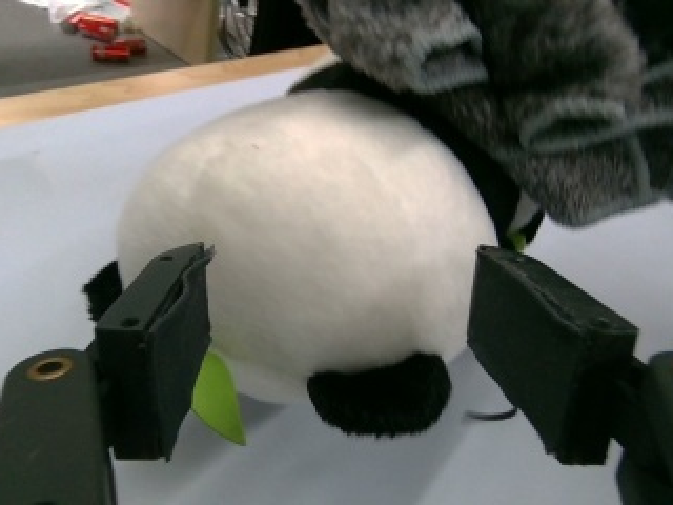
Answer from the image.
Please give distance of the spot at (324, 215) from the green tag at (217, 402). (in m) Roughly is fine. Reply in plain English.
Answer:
Roughly 0.07m in a straight line.
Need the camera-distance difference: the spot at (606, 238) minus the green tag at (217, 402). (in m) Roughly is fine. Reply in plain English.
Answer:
About 0.24m further away.
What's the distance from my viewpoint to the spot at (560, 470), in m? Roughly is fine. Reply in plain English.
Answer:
Depth: 0.22m.
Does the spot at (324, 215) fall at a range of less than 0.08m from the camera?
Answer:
no
